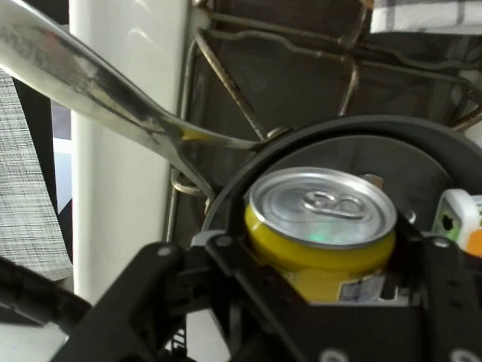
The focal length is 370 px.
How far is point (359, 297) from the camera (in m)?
0.125
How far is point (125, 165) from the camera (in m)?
0.284
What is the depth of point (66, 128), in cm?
43.8
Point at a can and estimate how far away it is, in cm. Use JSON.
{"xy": [318, 251], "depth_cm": 12.0}
